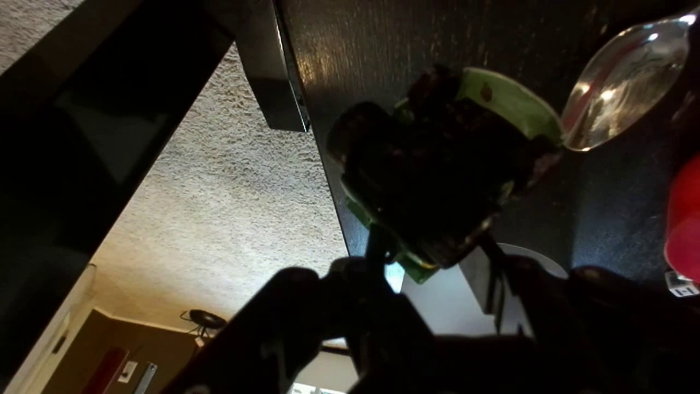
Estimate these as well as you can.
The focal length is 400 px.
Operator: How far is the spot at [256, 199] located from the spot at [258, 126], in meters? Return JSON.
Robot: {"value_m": 0.383}
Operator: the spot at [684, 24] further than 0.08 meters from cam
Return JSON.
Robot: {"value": true}
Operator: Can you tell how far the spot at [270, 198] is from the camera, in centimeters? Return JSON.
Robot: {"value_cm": 137.0}
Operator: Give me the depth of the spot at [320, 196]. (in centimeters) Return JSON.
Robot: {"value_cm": 130.3}
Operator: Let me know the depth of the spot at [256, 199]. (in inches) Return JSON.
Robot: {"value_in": 54.9}
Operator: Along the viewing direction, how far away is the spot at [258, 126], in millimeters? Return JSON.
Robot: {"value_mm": 1075}
